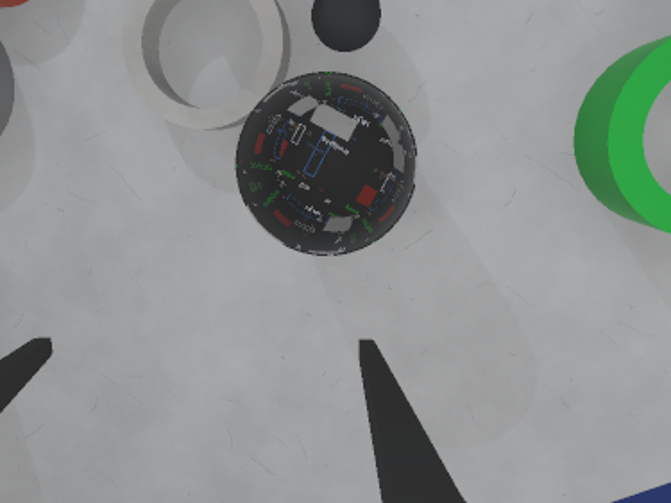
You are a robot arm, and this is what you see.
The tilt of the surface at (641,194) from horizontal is 0 degrees.
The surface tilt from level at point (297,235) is 84 degrees.
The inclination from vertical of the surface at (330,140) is 90 degrees.
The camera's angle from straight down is 14 degrees.
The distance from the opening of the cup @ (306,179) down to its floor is 2.4 inches.
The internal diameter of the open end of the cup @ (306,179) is 3.6 inches.
